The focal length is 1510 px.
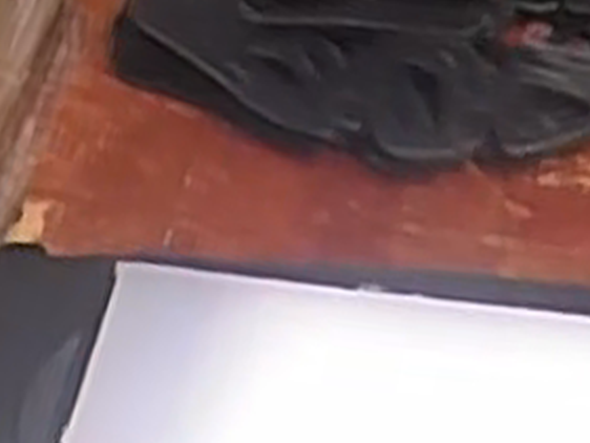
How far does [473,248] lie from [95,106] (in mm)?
143

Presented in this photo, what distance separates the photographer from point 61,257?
1.569ft

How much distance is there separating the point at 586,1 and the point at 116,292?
0.728 ft

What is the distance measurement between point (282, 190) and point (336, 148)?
2.4 cm

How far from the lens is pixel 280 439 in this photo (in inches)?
16.91

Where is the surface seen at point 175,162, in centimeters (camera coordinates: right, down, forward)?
(-4.0, -2.0, 51.5)

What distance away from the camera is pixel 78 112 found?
20.85 inches

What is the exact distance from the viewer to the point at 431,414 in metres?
0.423

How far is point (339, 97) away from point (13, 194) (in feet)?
0.365

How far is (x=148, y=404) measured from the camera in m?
0.428

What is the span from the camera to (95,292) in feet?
1.507

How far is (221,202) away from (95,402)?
0.318 feet

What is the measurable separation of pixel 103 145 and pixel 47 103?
28mm

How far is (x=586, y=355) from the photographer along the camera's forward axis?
41.9 centimetres

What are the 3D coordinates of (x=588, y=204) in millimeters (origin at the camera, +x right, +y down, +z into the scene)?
(99, -6, 504)

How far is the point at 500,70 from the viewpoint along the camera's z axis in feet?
1.721

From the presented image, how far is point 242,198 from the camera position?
49.9 cm

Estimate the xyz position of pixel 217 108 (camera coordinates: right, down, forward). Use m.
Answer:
(-0.026, -0.039, 0.523)

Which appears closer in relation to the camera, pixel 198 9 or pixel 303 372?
pixel 303 372

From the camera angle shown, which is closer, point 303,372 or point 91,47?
point 303,372
